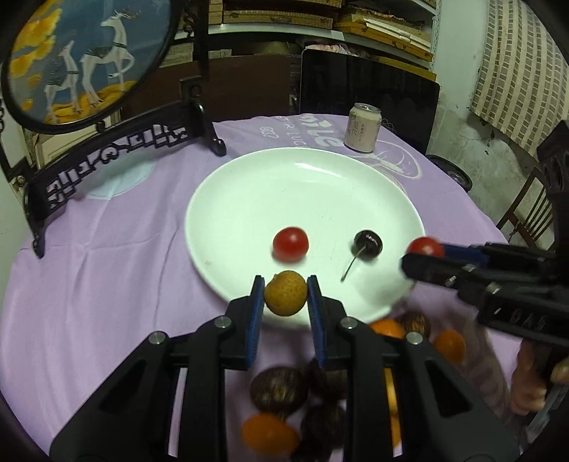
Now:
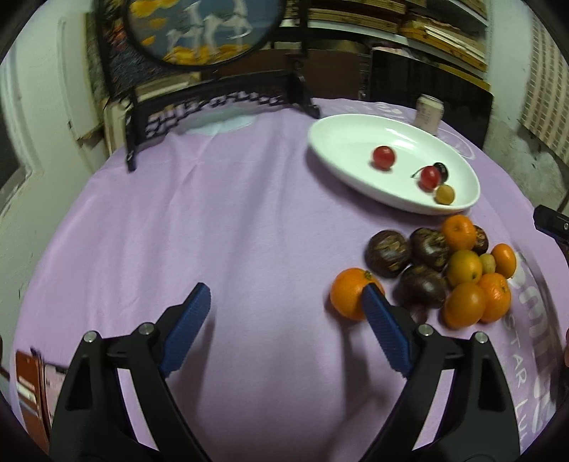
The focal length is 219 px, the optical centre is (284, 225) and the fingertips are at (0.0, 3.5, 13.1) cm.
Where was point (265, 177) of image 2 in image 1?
[146, 273]
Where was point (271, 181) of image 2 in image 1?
[151, 280]
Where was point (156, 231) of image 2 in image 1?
[65, 351]
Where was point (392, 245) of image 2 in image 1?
[279, 392]
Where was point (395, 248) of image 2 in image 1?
[282, 395]
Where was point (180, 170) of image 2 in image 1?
[71, 265]
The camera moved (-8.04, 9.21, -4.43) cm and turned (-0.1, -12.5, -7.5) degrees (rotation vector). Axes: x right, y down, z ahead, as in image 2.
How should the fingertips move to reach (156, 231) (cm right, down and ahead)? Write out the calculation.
In image 1: (65, 351)
Lens distortion: too large to triangulate
Estimated depth ≈ 19.3 cm
Right of the camera ≈ -12.9 cm
Down from the camera ≈ 0.6 cm
From the fingertips = (right, down, depth) − fingertips = (-12.9, 0.6, 19.3) − (0.0, 3.5, 13.1) = (-12.9, -2.9, 6.2) cm
Between the fingers? no
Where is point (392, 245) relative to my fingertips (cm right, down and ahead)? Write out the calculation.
In image 1: (279, 392)
Lens distortion: too large to triangulate
Estimated depth ≈ 15.8 cm
Right of the camera ≈ 8.5 cm
Down from the camera ≈ 1.6 cm
From the fingertips = (right, down, depth) − fingertips = (8.5, 1.6, 15.8) − (0.0, 3.5, 13.1) = (8.5, -1.9, 2.7) cm
Between the fingers? no
